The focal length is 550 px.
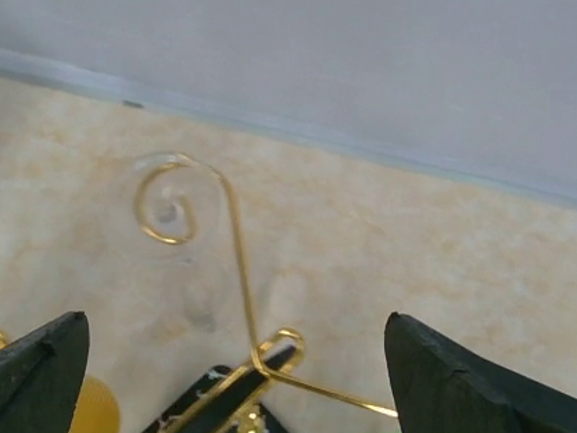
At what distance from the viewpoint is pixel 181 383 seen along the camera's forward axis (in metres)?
0.537

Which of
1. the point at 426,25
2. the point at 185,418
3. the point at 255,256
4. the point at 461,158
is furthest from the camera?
the point at 461,158

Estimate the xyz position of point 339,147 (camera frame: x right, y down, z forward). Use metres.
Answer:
(0.058, -0.080, 0.649)

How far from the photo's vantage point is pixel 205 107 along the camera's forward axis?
0.670 m

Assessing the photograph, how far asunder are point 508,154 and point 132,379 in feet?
1.523

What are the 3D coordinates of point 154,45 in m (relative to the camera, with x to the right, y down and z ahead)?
(-0.151, -0.192, 0.610)

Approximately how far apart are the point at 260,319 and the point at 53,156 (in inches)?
12.81

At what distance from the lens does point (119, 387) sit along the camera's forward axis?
0.535 metres

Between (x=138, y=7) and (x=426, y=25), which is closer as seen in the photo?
(x=426, y=25)

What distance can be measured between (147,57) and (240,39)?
0.443ft

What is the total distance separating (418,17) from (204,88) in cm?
27.8

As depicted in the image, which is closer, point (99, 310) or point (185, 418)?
point (185, 418)

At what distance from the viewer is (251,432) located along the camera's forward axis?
1.643 ft

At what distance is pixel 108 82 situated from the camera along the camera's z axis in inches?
27.01

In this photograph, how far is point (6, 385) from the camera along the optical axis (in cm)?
9.0

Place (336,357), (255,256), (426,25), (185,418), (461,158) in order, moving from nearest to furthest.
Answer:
1. (185,418)
2. (426,25)
3. (336,357)
4. (255,256)
5. (461,158)

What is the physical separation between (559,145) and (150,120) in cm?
45.7

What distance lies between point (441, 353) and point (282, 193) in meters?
0.519

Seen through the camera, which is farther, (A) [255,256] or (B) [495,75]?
(A) [255,256]

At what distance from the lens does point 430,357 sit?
11.2cm

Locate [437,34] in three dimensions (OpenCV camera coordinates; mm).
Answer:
(128, -158, 487)

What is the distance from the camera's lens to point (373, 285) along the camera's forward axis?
580 mm

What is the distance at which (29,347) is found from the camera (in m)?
0.104
